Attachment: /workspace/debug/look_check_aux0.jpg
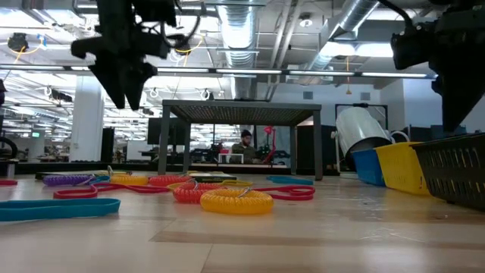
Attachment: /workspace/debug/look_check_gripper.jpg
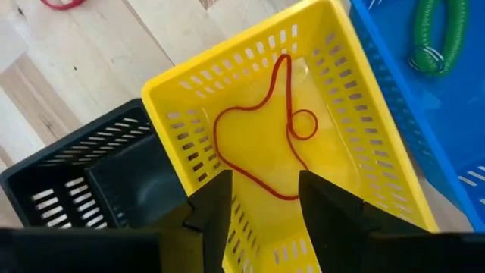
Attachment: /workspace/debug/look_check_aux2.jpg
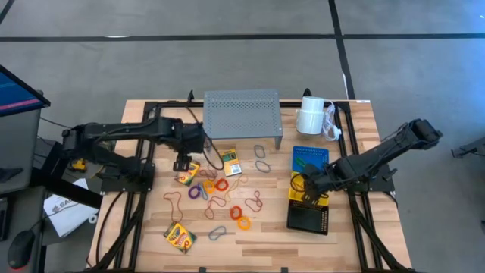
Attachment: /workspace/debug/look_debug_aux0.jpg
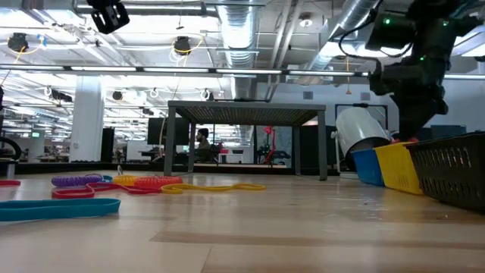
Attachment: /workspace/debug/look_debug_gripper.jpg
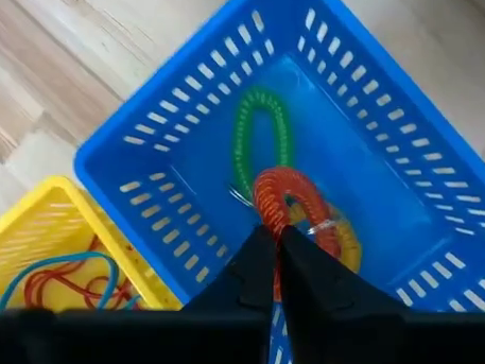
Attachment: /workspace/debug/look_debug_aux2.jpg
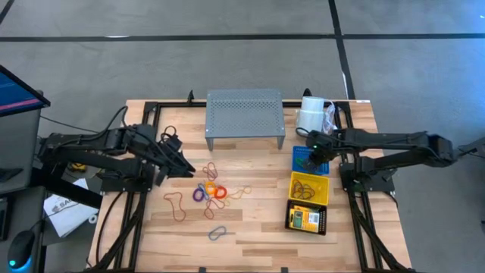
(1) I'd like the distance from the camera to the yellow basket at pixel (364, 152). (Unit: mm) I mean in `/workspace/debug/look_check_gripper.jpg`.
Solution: 161
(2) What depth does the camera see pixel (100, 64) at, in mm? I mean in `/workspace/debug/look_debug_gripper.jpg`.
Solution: 184
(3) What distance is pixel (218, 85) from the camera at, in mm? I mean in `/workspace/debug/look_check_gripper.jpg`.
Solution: 168
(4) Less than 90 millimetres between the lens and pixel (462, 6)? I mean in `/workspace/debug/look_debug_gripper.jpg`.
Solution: nope
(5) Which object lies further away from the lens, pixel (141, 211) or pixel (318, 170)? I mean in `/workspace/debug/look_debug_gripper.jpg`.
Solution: pixel (318, 170)
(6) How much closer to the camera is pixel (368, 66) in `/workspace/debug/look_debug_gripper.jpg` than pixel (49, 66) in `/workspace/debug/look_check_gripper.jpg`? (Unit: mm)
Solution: 82
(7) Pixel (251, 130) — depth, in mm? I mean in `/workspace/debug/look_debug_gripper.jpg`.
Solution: 172
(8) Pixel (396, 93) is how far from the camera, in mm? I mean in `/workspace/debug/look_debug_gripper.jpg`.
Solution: 118
